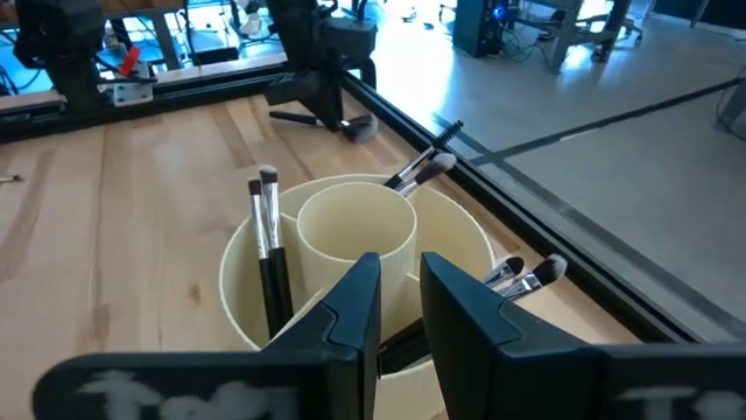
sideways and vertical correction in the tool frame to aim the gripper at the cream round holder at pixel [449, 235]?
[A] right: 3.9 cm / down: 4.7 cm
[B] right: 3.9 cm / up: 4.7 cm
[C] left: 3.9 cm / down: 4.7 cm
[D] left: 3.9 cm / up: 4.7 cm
A
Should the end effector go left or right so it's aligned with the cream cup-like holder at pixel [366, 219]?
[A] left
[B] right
A
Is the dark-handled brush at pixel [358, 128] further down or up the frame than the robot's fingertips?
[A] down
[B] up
B
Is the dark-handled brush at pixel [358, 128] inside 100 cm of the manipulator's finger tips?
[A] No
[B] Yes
B
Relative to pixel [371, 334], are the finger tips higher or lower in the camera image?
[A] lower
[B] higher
B
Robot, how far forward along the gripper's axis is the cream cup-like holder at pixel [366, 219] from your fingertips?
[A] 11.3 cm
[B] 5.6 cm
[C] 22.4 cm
A
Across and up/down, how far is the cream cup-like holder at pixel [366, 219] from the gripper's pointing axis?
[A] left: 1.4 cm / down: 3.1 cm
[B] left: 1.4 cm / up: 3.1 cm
A
